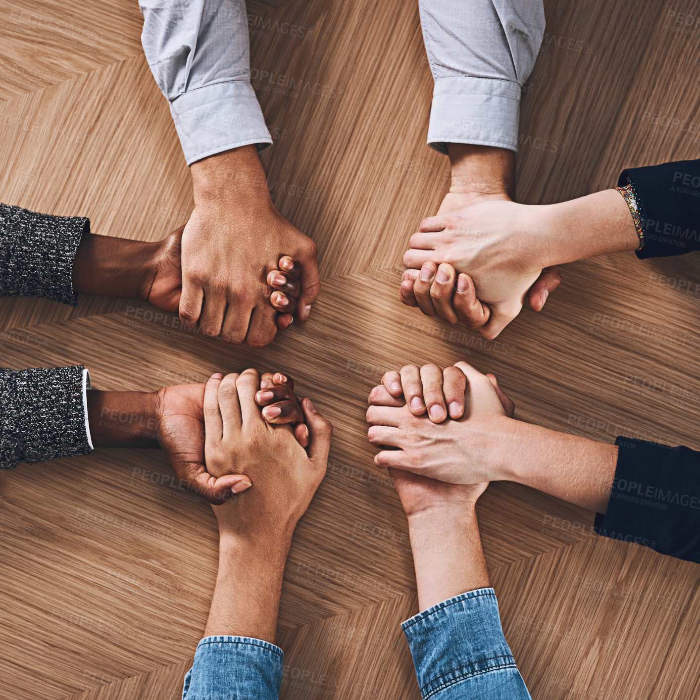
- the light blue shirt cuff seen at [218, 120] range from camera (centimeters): 58.0
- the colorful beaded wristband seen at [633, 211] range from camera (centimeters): 57.7
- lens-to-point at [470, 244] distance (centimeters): 58.4
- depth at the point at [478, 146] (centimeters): 59.7
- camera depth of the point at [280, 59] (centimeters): 62.5
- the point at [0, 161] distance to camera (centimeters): 62.7
